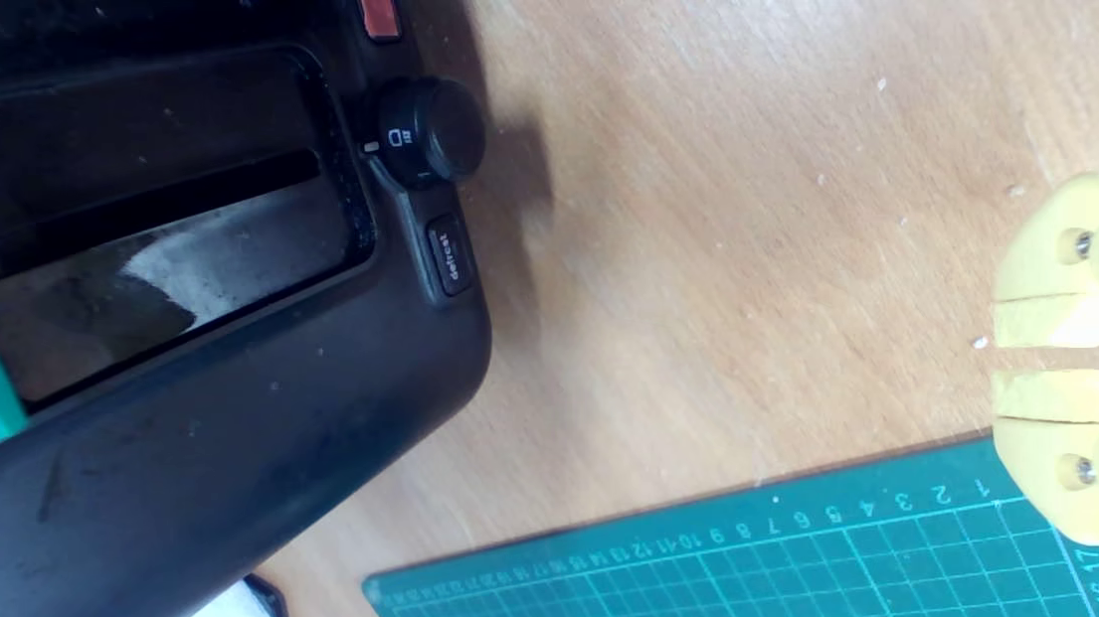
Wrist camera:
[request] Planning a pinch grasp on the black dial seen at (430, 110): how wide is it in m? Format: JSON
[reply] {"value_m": 0.038}
